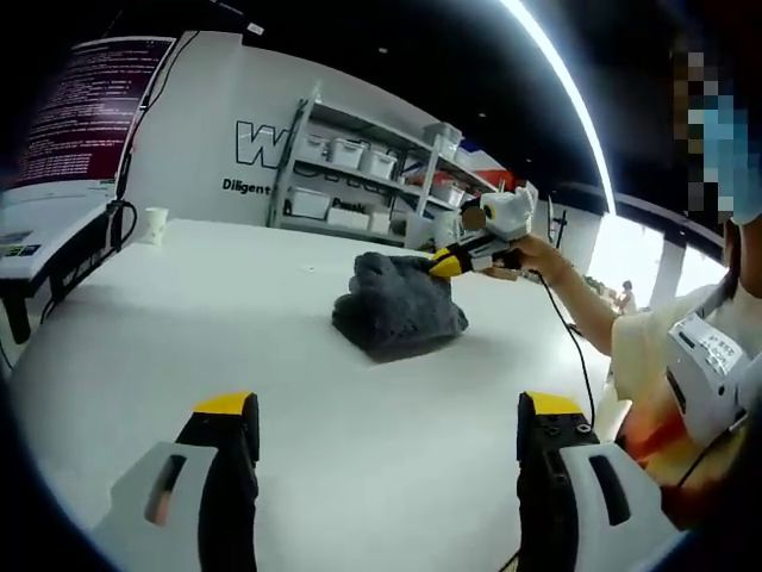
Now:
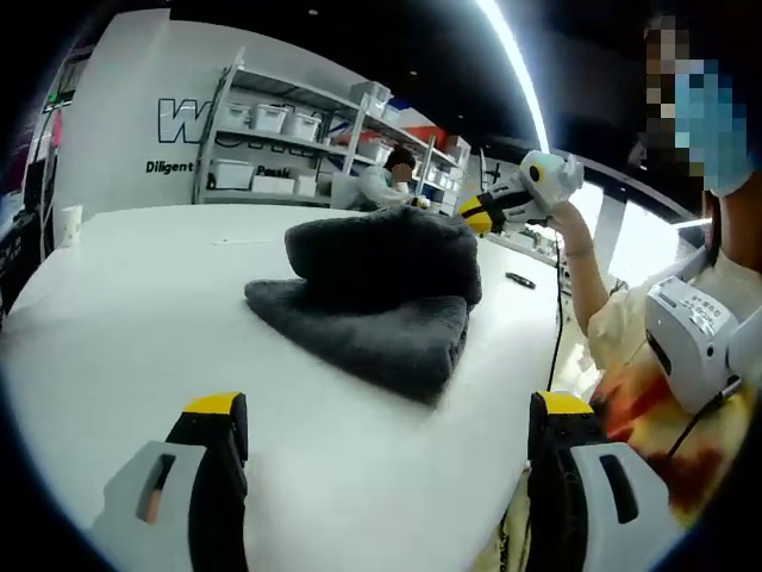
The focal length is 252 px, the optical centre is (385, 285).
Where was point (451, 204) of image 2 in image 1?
hidden
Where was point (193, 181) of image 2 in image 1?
[269, 205]
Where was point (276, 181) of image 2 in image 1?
[351, 215]
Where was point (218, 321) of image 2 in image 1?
[314, 338]
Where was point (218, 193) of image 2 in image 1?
[293, 220]
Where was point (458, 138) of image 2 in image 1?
[527, 183]
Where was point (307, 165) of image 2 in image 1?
[382, 202]
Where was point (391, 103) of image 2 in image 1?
[462, 145]
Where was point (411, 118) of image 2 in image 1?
[481, 161]
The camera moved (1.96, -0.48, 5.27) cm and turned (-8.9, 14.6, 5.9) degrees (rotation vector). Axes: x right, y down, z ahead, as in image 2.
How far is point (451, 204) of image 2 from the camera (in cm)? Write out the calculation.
In image 1: hidden, so can't triangulate
Estimated depth ≈ 495.5 cm
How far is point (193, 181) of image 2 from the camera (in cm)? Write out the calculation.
In image 1: (269, 205)
Lens distortion: too large to triangulate
Estimated depth ≈ 180.7 cm
